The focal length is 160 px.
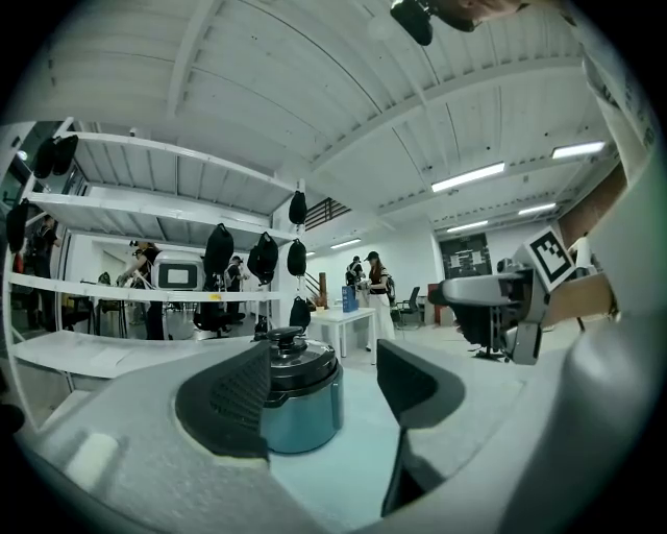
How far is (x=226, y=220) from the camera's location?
809 millimetres

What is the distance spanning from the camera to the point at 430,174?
7.617ft

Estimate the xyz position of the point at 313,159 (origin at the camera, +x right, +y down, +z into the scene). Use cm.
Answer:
(-22.7, -157.1, 207.1)

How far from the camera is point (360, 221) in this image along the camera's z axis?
4487 mm

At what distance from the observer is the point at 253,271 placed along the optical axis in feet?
2.84

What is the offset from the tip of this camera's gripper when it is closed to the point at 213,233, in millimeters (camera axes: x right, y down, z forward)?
(-607, -221, 596)

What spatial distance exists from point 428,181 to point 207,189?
134.55 inches

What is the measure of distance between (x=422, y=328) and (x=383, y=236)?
2.85 metres

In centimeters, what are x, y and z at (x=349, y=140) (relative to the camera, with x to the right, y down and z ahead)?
(25.9, -153.9, 163.6)

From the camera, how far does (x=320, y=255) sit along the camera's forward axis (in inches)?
238.68

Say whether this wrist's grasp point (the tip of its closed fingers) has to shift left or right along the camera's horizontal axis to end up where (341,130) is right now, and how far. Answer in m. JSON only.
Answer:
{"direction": "right", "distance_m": 0.151}

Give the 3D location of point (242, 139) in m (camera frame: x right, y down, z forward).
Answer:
(-1.034, -1.514, 1.453)

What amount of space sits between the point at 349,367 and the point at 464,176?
124.56 inches

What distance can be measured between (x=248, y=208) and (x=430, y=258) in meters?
4.33

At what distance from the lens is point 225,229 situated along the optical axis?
30.99 inches

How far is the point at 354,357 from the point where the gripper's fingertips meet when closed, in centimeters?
247.3

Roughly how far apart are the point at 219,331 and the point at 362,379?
6.011 ft

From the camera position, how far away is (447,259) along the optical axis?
493.5cm

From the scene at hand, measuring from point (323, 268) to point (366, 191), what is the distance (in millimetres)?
3448

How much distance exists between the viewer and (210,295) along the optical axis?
70.3 centimetres

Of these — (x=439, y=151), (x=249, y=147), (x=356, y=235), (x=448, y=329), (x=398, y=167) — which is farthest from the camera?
(x=356, y=235)

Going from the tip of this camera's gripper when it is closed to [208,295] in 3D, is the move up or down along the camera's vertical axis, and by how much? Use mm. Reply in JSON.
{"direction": "down", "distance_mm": 105}

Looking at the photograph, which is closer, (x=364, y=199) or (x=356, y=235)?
(x=364, y=199)

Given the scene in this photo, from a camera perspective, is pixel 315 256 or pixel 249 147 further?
pixel 315 256

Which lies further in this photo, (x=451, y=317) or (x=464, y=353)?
(x=451, y=317)

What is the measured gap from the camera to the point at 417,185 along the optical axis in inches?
105.59

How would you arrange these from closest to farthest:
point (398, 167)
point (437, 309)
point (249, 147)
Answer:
point (249, 147), point (398, 167), point (437, 309)
